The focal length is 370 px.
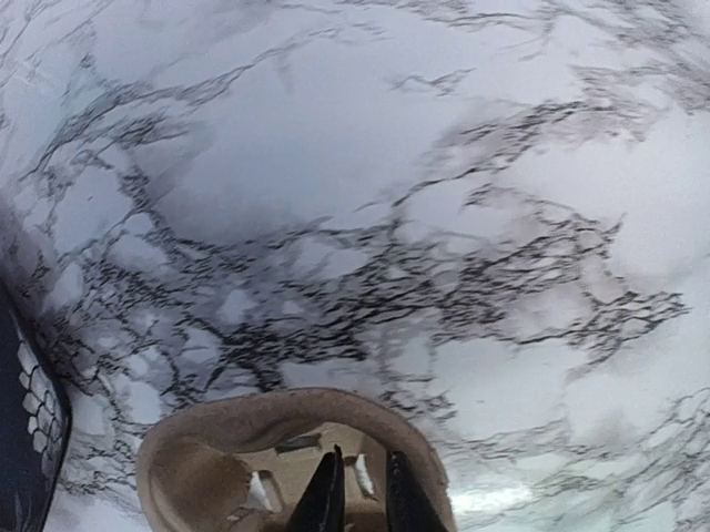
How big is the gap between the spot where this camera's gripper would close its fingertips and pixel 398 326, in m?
0.057

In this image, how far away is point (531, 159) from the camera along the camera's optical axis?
0.444 feet

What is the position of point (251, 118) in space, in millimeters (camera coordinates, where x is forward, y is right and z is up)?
(144, -47, 66)

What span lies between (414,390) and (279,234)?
0.259 ft

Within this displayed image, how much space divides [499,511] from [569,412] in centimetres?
5.2

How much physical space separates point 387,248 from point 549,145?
0.264 feet

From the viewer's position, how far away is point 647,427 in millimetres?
127

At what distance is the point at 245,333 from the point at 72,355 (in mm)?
103

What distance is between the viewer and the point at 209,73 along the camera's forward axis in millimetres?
147

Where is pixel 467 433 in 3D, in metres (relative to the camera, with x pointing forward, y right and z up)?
(0.134, 0.042, -0.063)

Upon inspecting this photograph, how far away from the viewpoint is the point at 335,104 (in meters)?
0.142

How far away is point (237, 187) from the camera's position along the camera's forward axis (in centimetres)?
14.3

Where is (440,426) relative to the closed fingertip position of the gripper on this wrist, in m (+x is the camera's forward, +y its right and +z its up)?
(0.042, 0.030, -0.006)

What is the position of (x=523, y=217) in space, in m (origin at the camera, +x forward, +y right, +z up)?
(0.135, 0.062, 0.022)

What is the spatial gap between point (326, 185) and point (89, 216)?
0.397ft

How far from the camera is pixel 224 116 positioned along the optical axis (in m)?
0.145

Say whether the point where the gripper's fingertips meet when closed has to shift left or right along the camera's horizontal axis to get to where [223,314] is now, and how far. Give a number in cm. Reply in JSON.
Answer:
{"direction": "left", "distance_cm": 5.6}

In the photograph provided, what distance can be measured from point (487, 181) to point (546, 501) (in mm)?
140

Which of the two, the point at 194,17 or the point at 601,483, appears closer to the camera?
the point at 601,483

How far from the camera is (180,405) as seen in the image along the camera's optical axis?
14.3 cm

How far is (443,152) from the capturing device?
0.138m

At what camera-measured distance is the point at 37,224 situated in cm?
15.3

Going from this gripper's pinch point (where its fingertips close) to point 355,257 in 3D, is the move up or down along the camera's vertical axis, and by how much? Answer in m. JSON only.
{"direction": "up", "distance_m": 0.059}
